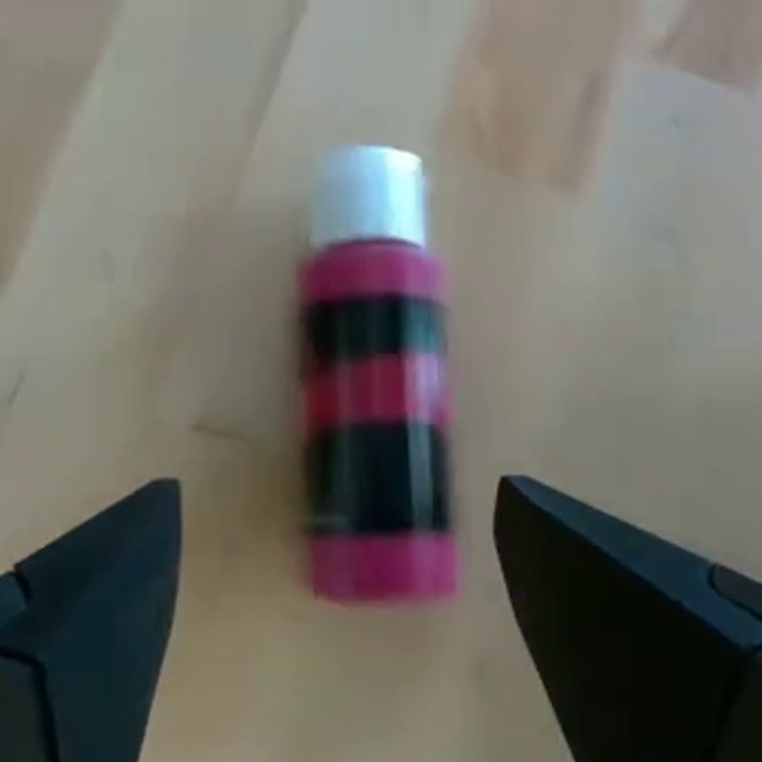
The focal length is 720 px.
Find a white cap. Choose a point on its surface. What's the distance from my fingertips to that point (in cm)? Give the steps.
Where the fingertips would meet: pixel (357, 512), depth ≈ 10.9 cm
White cap: pixel (367, 202), depth ≈ 16.1 cm
Forward = object depth − fingertip depth = 16.1 − 10.9 = 5.2 cm
Right of the fingertips ≈ 0.7 cm
Down from the fingertips ≈ -6.0 cm
Distance = √(forward² + right² + down²) = √(5.2² + 0.7² + (-6.0)²) = 8.0 cm
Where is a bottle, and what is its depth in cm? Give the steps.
Pixel: (376, 409)
Opposite edges: (368, 146), (383, 601)
Apparent span = √((383 − 368)² + (601 − 146)²) = 455 px
Real span ≈ 10.0 cm
Distance = focal length × real span ÷ apparent span = 720 × 10.0 ÷ 455 = 15.8 cm
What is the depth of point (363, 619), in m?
0.173
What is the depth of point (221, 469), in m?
0.176
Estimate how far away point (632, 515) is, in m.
0.182
